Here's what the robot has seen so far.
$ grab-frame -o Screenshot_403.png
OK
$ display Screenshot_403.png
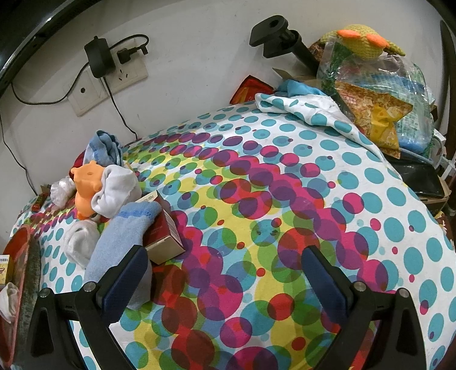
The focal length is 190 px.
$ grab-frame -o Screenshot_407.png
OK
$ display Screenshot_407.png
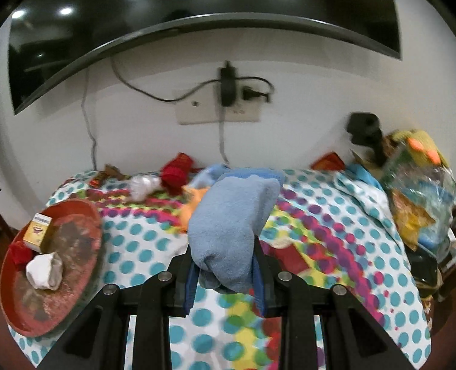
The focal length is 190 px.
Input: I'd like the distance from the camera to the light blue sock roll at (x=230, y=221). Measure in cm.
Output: 9.8 centimeters.
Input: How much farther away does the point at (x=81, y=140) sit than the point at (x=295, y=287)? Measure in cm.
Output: 33.3 centimeters.
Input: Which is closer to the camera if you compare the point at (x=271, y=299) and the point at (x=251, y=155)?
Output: The point at (x=271, y=299).
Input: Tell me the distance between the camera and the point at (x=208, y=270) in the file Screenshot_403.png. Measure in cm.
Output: 13.2 centimeters.
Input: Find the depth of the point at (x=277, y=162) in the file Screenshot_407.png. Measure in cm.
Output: 42.7 centimeters.
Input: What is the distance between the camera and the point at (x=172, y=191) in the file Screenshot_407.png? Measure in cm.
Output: 36.6 centimeters.
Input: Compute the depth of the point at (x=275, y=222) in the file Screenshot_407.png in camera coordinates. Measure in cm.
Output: 29.7 centimeters.
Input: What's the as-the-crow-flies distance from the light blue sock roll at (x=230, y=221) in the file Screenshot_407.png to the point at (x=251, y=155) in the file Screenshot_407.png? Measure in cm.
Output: 33.8 centimeters.
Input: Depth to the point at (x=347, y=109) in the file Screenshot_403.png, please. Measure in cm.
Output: 21.8 centimeters.
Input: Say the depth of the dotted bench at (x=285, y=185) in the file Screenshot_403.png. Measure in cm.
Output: 17.5 centimeters.
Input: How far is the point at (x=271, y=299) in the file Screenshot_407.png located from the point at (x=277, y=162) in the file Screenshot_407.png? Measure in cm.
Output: 38.9 centimeters.
